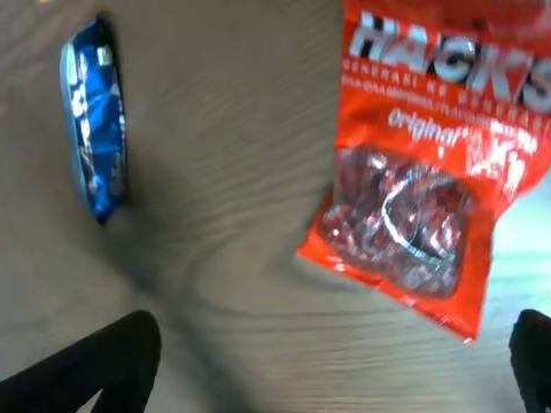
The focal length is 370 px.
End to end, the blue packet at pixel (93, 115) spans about 14 cm.
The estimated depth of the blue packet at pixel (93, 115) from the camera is 26 cm.
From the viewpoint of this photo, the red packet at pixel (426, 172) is 17 cm away.
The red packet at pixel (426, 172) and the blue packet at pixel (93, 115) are 23 cm apart.
